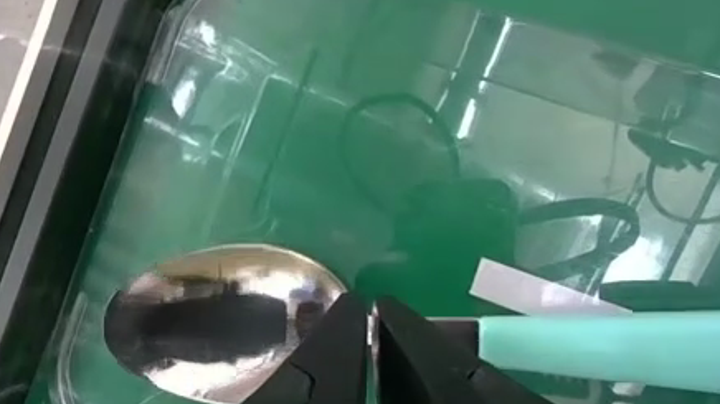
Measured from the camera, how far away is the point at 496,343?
0.373 feet

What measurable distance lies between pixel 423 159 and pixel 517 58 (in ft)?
0.10

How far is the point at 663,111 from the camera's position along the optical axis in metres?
0.12

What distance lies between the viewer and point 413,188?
0.416 ft

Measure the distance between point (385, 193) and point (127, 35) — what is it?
77 millimetres

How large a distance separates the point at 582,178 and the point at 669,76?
0.091 ft

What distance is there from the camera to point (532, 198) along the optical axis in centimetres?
12.2

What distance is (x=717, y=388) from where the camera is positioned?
0.11m

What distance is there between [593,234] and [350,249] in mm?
54

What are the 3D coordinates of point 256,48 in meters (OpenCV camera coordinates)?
(-0.026, -0.038, 0.132)

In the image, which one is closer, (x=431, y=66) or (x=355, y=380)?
(x=355, y=380)

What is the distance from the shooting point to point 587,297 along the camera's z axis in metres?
0.12

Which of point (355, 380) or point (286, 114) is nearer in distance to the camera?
point (355, 380)

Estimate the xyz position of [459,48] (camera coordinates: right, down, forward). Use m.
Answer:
(0.023, -0.035, 0.126)

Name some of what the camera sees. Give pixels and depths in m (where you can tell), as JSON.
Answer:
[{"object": "silver bowl", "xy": [220, 322]}, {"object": "teal-handled spoon", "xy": [646, 340], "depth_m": 0.110}]

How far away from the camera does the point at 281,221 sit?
0.432 feet

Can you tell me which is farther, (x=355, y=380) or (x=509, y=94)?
(x=509, y=94)

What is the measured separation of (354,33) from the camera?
0.13 metres
